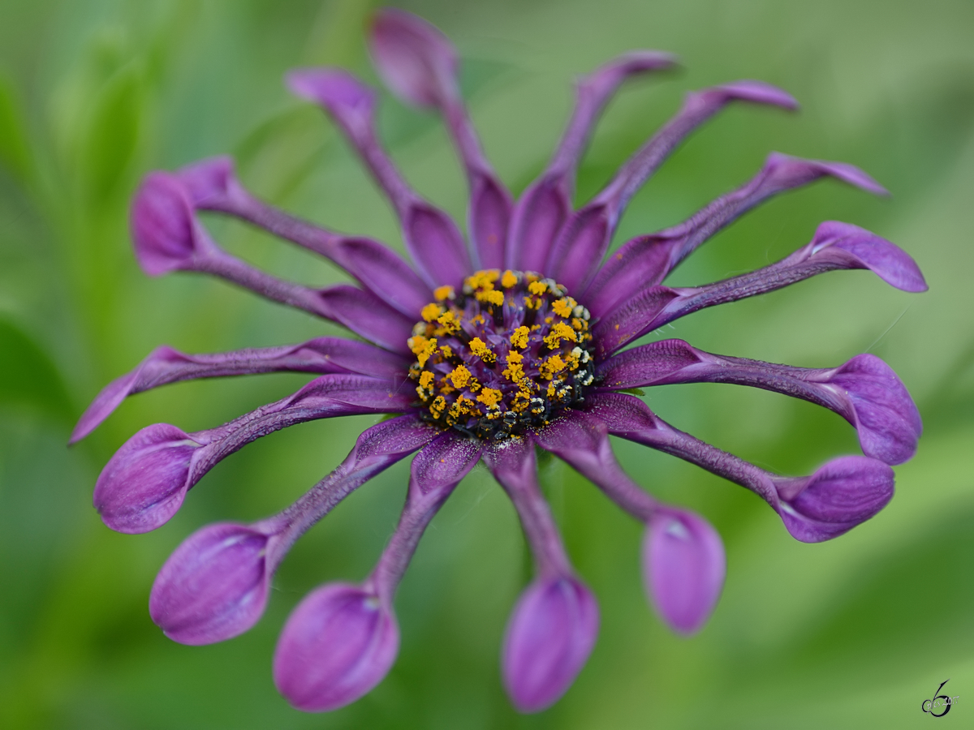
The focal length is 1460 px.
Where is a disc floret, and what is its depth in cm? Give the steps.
Pixel: (501, 354)
Endpoints: (417, 381), (588, 325)
Size in the image = √((588 - 417)² + (381 - 325)²) = 180 px
Physical size ≈ 1.3 cm
Distance = focal length × physical size / size in the image = 1460 × 1.3 / 180 = 10.5 cm
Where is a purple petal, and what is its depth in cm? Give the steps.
Pixel: (242, 363)
Endpoints: (84, 413), (405, 360)
Size in the image = √((405 - 84)² + (413 - 360)²) = 325 px
Physical size ≈ 2.2 cm
Distance = focal length × physical size / size in the image = 1460 × 2.2 / 325 = 9.9 cm
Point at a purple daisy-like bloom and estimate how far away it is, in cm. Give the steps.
Pixel: (487, 378)
Endpoints: (72, 436), (925, 284)
Size in the image = √((925 - 72)² + (436 - 284)²) = 866 px
Physical size ≈ 5.9 cm
Distance = focal length × physical size / size in the image = 1460 × 5.9 / 866 = 9.9 cm
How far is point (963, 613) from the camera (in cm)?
11.6
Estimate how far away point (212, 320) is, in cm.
13.0
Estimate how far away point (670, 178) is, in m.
0.133
